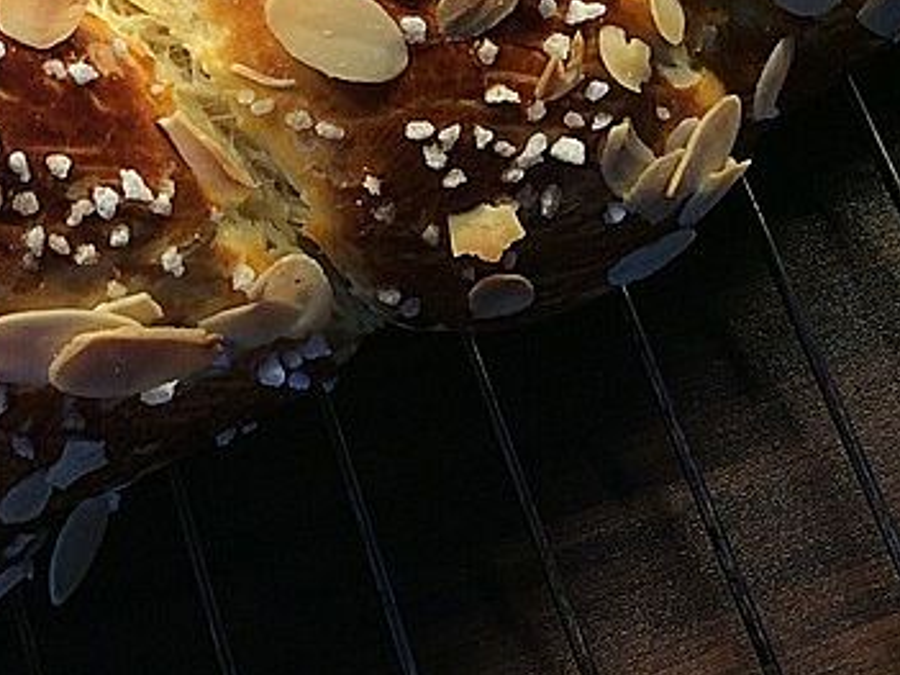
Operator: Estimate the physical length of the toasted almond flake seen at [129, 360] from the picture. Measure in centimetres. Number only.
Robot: 1.9
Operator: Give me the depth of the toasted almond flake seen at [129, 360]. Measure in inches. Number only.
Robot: 13.0
